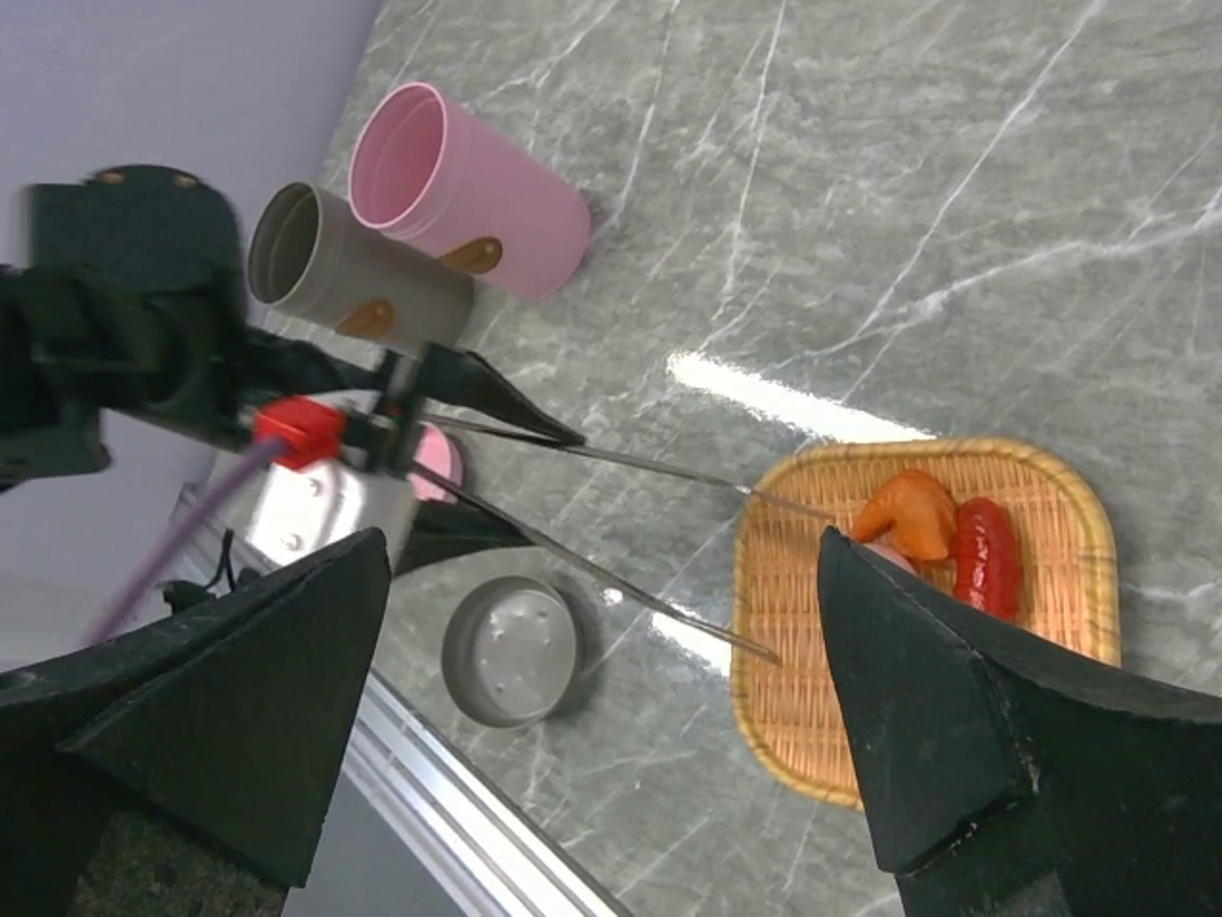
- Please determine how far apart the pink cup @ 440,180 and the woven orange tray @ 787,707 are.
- 0.398 m.
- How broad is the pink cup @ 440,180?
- 0.101 m.
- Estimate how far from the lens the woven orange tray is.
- 0.438 m.
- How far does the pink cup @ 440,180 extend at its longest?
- 0.184 m.
